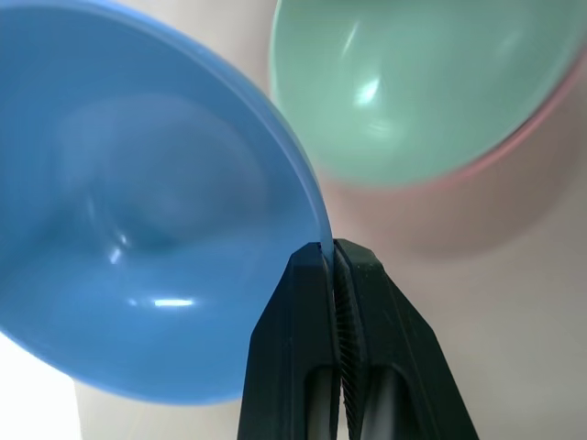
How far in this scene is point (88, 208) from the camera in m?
0.150

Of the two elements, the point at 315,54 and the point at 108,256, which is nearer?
the point at 108,256

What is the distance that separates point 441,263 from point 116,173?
0.162 metres

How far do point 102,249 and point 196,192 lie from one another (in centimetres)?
5.6

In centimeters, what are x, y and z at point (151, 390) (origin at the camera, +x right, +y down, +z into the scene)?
(-5.5, 6.5, 13.8)

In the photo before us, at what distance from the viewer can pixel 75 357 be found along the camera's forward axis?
0.145 meters

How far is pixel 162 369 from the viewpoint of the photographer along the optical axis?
0.464ft

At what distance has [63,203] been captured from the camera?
147mm

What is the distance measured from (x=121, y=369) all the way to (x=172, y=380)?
0.023 meters

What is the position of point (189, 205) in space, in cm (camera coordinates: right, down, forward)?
(-4.1, -0.6, 14.2)

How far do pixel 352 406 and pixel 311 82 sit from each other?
17.3 cm

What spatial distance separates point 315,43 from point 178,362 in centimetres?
17.4

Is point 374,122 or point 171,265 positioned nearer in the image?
point 171,265

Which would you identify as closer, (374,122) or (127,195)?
(127,195)

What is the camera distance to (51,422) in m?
0.550

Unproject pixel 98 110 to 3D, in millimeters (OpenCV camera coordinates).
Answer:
(-68, -39, 124)

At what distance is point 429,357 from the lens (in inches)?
2.45

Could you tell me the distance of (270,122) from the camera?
3.06 inches

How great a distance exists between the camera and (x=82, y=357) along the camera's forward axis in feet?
0.476

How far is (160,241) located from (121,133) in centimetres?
4.7

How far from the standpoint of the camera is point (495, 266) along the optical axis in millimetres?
177
